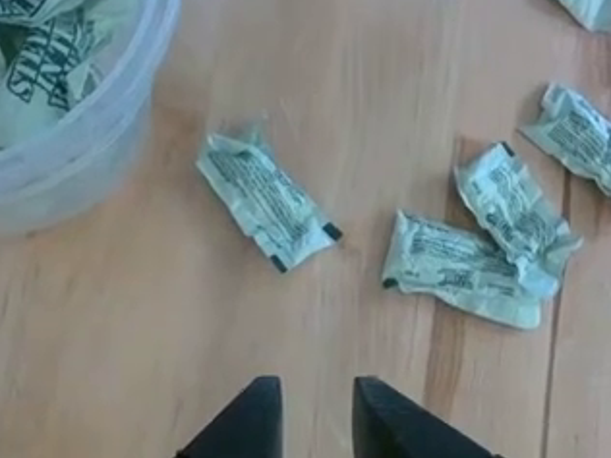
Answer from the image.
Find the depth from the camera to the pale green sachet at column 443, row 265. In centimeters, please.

approximately 21 centimeters

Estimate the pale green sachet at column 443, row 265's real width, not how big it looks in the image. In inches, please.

approximately 1 inch

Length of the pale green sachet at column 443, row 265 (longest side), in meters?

approximately 0.05 meters

